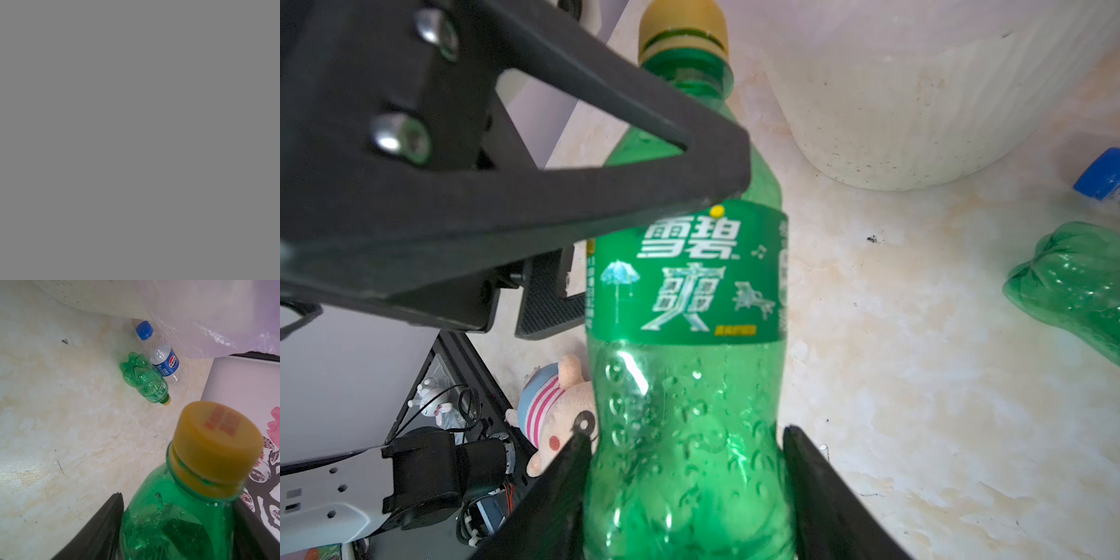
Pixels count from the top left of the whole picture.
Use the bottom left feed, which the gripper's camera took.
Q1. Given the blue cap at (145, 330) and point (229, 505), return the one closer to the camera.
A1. point (229, 505)

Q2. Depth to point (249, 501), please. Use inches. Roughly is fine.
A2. 22

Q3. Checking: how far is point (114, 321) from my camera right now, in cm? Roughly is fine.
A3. 28

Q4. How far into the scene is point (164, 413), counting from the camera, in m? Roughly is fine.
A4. 0.49

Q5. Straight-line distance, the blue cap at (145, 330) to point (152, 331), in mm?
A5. 15

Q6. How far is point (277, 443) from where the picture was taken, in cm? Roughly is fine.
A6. 52

